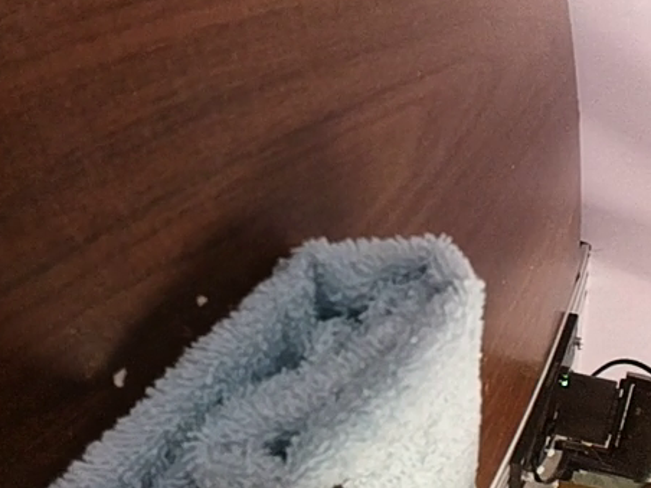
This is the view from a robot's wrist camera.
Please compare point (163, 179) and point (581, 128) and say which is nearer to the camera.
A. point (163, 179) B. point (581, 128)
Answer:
A
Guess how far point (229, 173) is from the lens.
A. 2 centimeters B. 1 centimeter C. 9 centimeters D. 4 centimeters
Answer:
C
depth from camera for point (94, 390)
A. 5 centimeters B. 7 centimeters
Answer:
B
